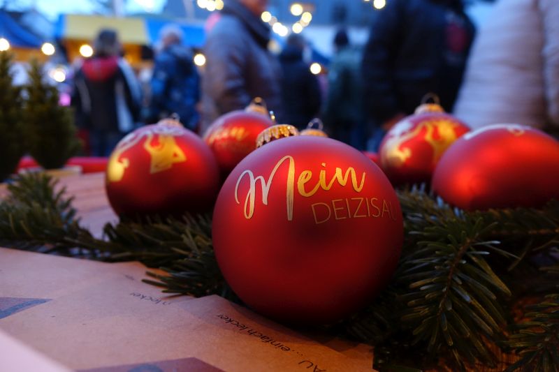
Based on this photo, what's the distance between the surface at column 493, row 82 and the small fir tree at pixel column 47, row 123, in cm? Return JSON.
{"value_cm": 66.6}

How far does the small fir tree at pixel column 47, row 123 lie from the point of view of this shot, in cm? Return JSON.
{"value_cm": 83.1}

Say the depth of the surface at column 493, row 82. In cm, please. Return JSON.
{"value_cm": 87.3}

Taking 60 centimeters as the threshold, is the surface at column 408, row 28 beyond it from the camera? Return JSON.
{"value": true}

